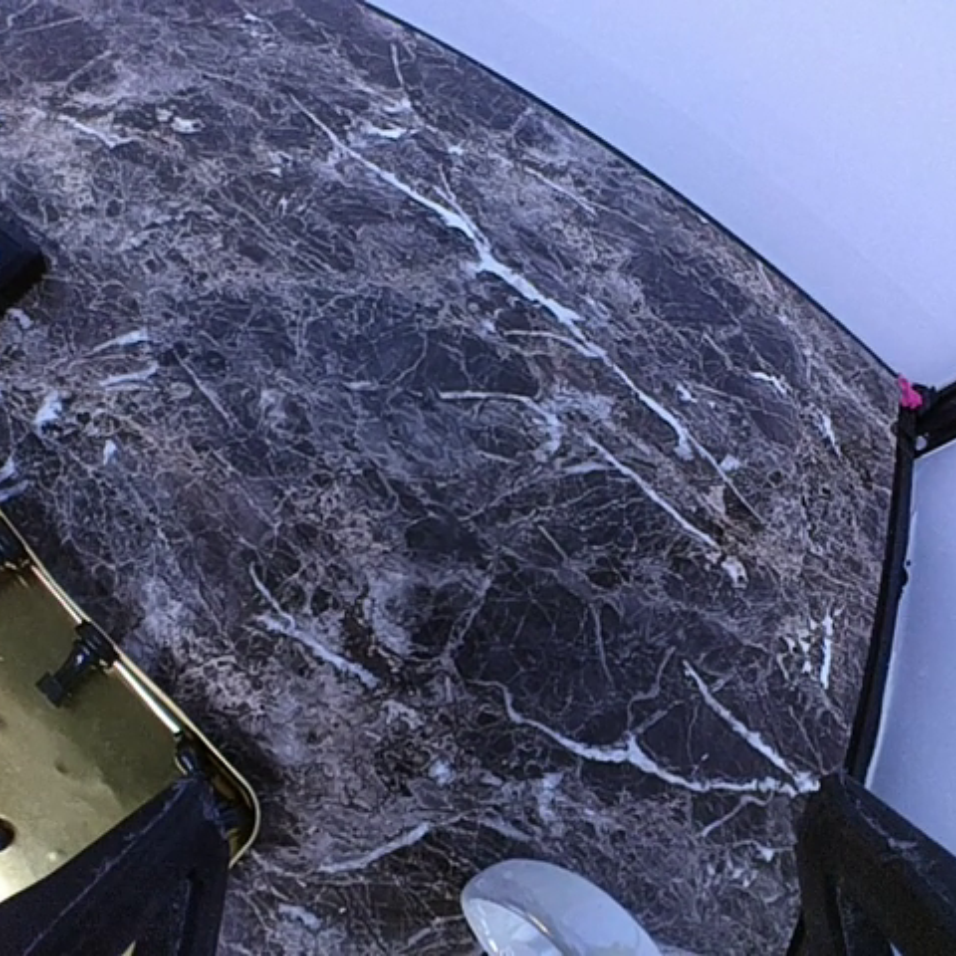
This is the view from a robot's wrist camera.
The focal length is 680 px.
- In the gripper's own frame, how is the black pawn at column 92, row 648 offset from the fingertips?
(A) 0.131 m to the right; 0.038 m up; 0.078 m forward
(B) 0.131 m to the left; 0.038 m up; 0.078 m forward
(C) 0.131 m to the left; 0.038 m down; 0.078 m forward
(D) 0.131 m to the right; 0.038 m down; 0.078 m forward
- (C) 0.131 m to the left; 0.038 m down; 0.078 m forward
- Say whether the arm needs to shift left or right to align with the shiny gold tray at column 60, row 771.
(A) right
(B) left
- (B) left
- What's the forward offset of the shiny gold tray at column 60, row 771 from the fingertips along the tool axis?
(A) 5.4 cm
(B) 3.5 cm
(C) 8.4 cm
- (A) 5.4 cm
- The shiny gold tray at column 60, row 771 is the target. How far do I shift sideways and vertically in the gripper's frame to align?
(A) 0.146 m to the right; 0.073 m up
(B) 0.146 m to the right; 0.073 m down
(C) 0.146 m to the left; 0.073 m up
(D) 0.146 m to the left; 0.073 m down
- (D) 0.146 m to the left; 0.073 m down
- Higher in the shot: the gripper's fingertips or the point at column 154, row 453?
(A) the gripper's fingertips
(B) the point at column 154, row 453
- (B) the point at column 154, row 453
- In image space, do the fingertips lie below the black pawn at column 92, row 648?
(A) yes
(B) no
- (A) yes
